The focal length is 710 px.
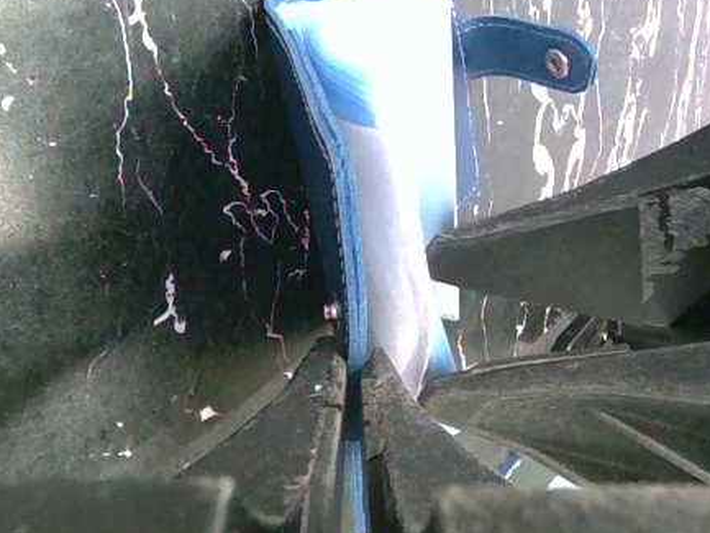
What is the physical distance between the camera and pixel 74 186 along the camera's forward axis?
14.1cm

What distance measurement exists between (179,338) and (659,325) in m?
0.122

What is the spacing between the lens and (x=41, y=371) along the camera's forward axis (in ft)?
0.473

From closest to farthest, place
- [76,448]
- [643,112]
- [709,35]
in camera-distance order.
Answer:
[76,448] < [643,112] < [709,35]

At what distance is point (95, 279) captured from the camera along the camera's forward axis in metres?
0.150

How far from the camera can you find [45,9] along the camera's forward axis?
0.418 ft

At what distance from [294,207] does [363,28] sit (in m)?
0.053

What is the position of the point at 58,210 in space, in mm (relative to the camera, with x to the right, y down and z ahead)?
(-58, -11, 139)

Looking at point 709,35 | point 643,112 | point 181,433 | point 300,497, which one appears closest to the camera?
point 300,497

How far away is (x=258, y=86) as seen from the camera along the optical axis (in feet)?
0.573

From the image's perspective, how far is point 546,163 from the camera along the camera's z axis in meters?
0.335

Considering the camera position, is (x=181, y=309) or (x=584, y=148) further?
(x=584, y=148)

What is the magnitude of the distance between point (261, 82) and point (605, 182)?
0.087 metres

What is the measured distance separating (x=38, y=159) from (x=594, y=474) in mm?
140

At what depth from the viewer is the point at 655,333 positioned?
18.6 cm

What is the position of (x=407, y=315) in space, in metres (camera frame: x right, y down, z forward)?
(0.011, 0.011, 0.152)

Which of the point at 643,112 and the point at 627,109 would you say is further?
the point at 643,112

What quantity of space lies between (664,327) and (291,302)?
101mm

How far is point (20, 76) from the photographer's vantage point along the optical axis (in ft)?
0.416

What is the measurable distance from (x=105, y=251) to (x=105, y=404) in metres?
0.036

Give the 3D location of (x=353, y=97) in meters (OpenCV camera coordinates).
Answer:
(0.000, -0.036, 0.151)

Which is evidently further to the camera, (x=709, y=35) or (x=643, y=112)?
(x=709, y=35)

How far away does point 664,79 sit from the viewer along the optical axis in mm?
469
